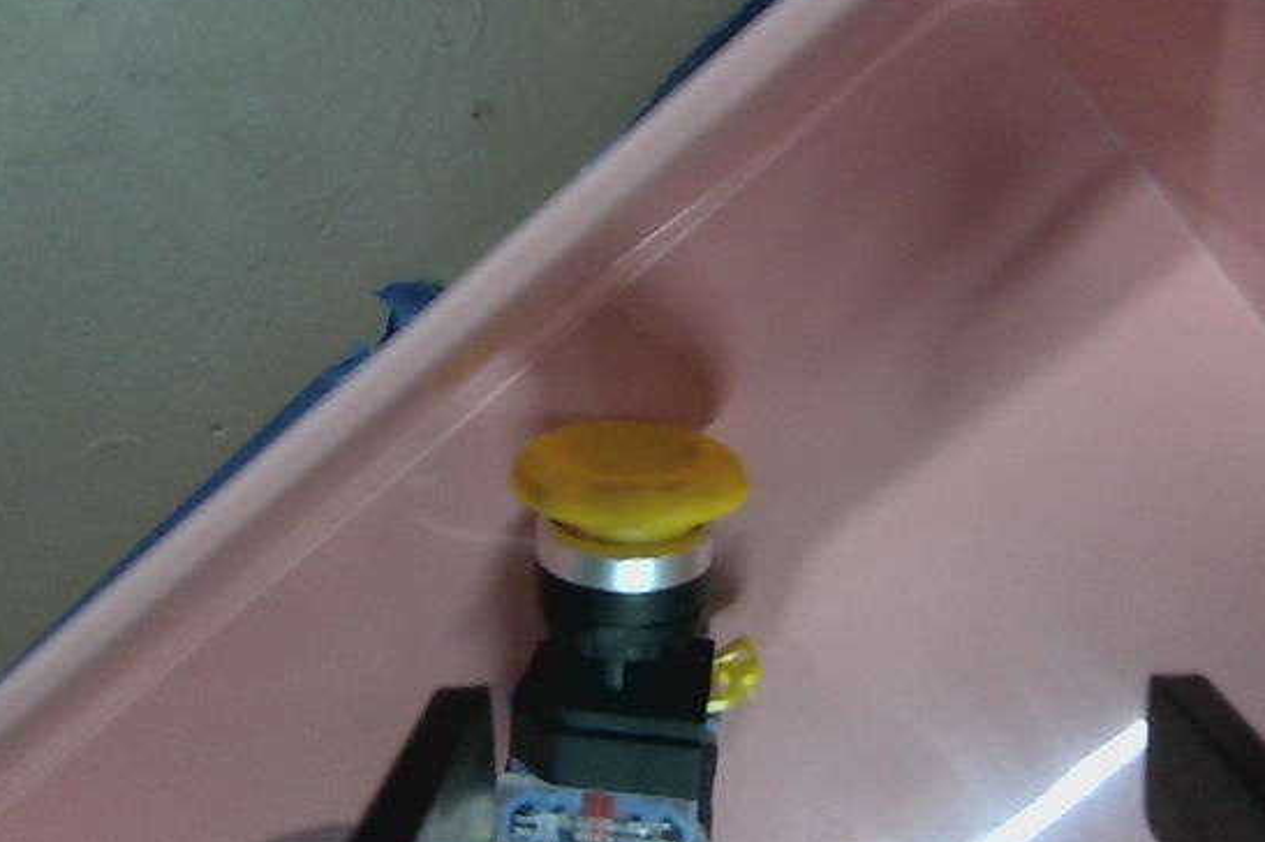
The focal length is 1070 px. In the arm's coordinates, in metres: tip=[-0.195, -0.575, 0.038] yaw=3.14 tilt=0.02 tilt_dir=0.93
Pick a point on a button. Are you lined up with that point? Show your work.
Button: pixel (618, 641)
Spot straight below the gripper: (802, 608)
Gap right in the image: about -0.030 m
Gap up in the image: about 0.007 m, ignoring height (the point only appears below the landing spot because of the viewpoint)
Image right, in the arm's axes = (cos(yaw), sin(yaw)) = (cos(3.14), sin(3.14)) = (-1.000, 0.002)
Image up, in the arm's axes = (-sin(yaw), cos(yaw)) = (-0.002, -1.000)
Move = gap right * image right + gap up * image up = -0.030 * (-1.000, 0.002) + 0.007 * (-0.002, -1.000) = (0.030, -0.007) m
Goal = tip + move = (-0.195, -0.575) + (0.030, -0.007) = (-0.165, -0.582) m
Length of the move = sqrt(0.030^2 + (-0.007)^2) = 0.031 m
Lined up (within 0.02 m)? 0.031 >= 0.02, so no
